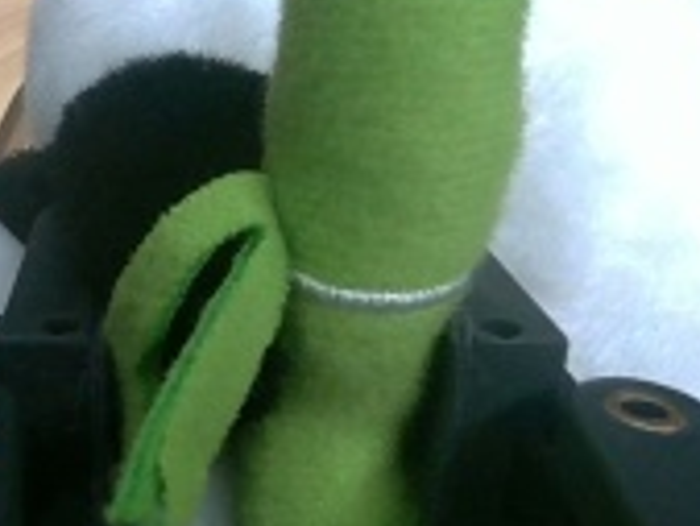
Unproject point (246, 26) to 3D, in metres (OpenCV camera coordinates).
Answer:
(-0.012, -0.026, 0.099)

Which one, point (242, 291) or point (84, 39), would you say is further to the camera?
point (84, 39)

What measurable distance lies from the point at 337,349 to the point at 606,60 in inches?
1.66

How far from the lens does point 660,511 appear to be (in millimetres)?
66

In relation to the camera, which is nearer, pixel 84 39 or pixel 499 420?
pixel 499 420

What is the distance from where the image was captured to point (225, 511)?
0.088m

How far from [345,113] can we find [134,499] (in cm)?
3.6

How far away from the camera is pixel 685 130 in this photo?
0.101 meters

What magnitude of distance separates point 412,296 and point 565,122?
0.094 feet

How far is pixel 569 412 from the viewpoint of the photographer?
7.7cm

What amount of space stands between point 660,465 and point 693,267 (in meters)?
0.037

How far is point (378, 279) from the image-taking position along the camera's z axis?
7.7cm

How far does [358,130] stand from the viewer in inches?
2.80

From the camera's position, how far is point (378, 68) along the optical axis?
68 millimetres

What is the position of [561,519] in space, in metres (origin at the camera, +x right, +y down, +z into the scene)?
(0.016, 0.020, 0.075)

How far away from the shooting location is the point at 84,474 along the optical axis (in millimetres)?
74

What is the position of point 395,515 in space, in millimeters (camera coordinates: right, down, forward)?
(4, 23, 86)

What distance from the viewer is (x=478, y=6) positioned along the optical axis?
0.068 meters

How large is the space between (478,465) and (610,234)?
0.100 ft

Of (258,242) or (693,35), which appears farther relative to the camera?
(693,35)
